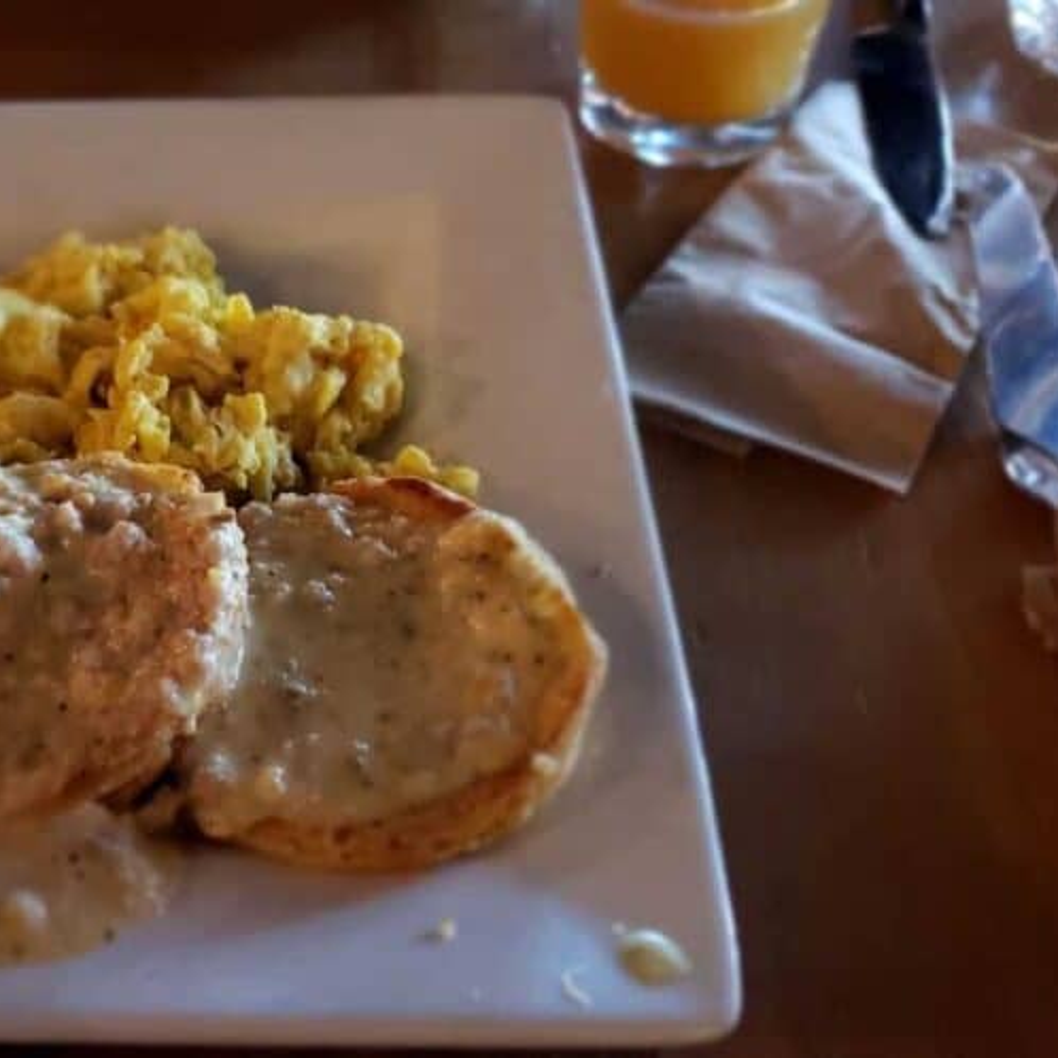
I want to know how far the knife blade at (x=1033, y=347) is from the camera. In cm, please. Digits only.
56.1
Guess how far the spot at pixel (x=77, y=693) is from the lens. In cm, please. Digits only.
45.8
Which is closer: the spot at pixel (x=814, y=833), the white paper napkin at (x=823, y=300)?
spot at pixel (x=814, y=833)
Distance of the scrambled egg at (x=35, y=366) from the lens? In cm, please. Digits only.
55.1
